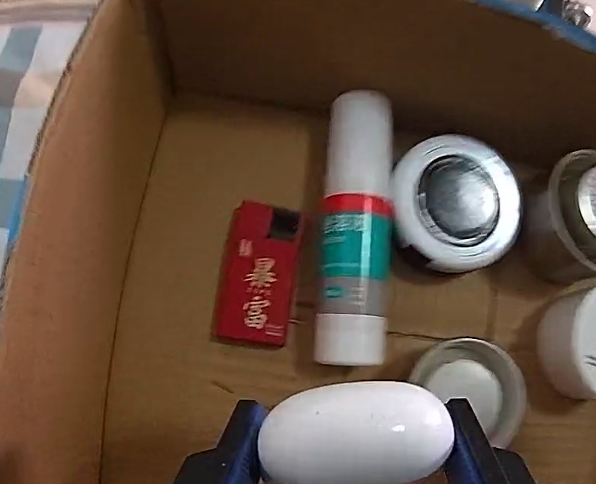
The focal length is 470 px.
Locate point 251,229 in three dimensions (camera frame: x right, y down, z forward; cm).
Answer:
(-2.3, -0.6, 23.0)

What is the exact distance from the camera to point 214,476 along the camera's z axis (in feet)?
0.258

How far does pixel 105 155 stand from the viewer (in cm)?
18.1

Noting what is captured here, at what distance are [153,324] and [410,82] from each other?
17.6cm

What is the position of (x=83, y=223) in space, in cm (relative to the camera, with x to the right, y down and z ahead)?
(-8.4, -0.9, 17.0)

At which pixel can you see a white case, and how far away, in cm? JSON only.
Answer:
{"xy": [356, 446], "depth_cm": 8.7}

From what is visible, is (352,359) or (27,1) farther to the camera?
(27,1)

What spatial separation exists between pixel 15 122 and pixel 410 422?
277mm

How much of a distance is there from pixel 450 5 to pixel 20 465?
0.768 ft

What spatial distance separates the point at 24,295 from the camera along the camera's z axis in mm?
131

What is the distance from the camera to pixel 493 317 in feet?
0.789

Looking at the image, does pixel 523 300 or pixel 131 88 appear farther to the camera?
pixel 523 300

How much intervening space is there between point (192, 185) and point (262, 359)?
9.7 centimetres

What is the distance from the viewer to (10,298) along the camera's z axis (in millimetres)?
122

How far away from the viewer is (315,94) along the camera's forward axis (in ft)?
0.796

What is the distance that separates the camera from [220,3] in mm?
184

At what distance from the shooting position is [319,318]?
21.3cm

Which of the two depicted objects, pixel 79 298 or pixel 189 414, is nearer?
pixel 79 298
